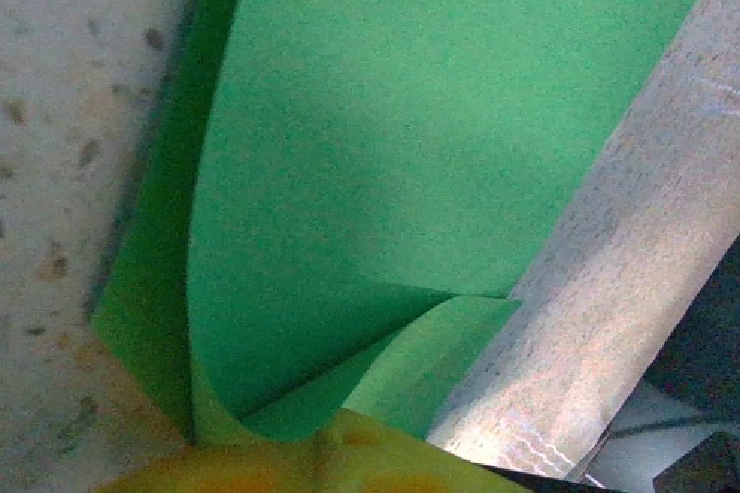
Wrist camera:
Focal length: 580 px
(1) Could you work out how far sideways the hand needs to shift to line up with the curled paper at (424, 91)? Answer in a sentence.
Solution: With respect to the gripper tips, the lateral displacement of the curled paper at (424, 91) is 13 millimeters right.
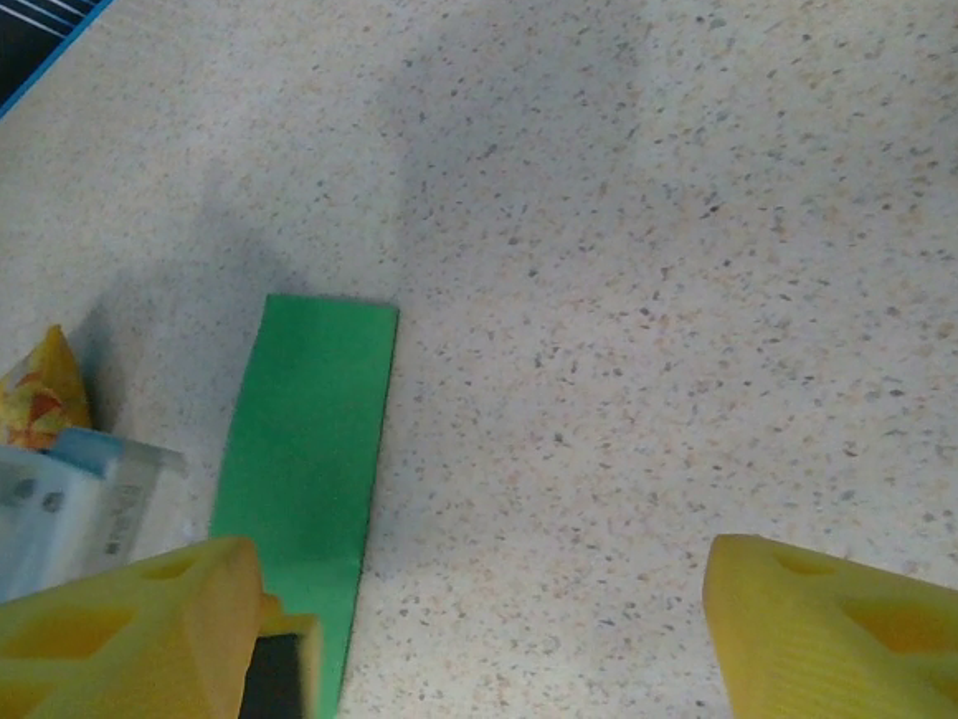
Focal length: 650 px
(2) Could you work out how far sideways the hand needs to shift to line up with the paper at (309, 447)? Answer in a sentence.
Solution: With respect to the gripper tips, the lateral displacement of the paper at (309, 447) is 85 millimeters left.
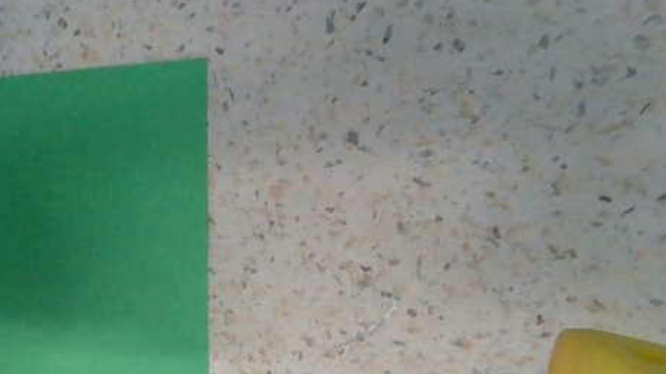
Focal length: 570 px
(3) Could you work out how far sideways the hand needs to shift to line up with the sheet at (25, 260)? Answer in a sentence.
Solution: With respect to the gripper tips, the lateral displacement of the sheet at (25, 260) is 85 millimeters left.
